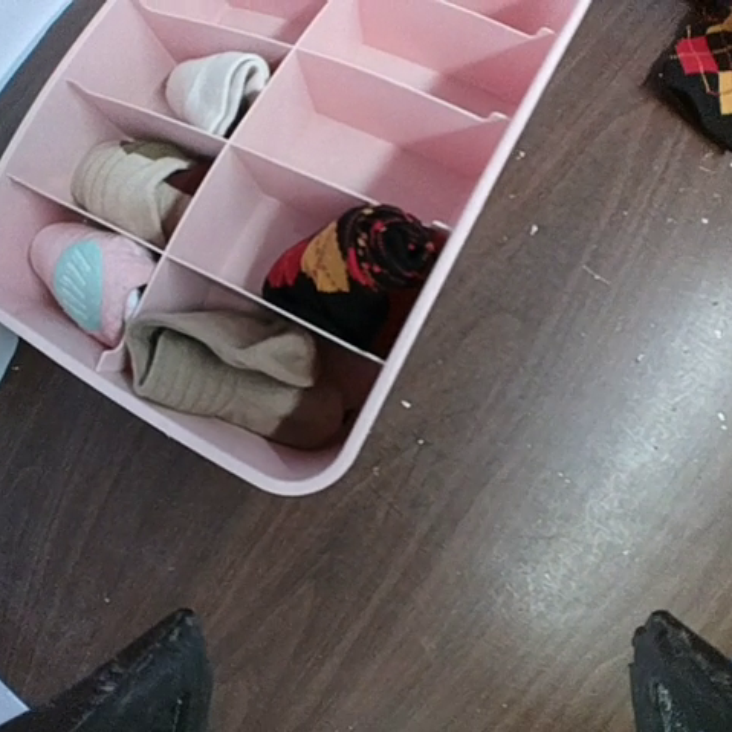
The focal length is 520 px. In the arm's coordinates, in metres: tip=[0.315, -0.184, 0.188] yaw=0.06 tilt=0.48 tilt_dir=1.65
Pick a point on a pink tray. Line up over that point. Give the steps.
Pink tray: pixel (396, 103)
Where the gripper would land: (424, 499)
Error right in the picture ≈ -0.014 m
Error up in the picture ≈ 0.197 m
Picture right, in the arm's axes = (cos(yaw), sin(yaw)) = (cos(0.06), sin(0.06)) = (0.998, 0.060)
Picture up, in the arm's axes = (-sin(yaw), cos(yaw)) = (-0.060, 0.998)
Move = error right × picture right + error up × picture up = -0.014 × (0.998, 0.060) + 0.197 × (-0.060, 0.998) = (-0.026, 0.196) m
New position = tip + move = (0.315, -0.184) + (-0.026, 0.196) = (0.289, 0.012) m
Distance to move = √((-0.026)² + 0.196²) = 0.198 m
Lined up to begin with (within 0.02 m)? 0.198 ≥ 0.02, so no
